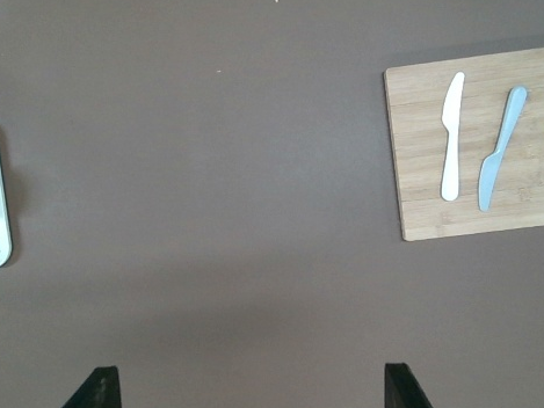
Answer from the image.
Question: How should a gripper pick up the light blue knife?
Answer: Grasp it by the handle.

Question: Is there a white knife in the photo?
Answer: Yes, there is a white knife.

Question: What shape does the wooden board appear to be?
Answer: It appears rectangular, with slightly rounded corners.

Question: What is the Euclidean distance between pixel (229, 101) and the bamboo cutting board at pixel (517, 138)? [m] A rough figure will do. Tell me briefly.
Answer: That's roughly 0.40 m.

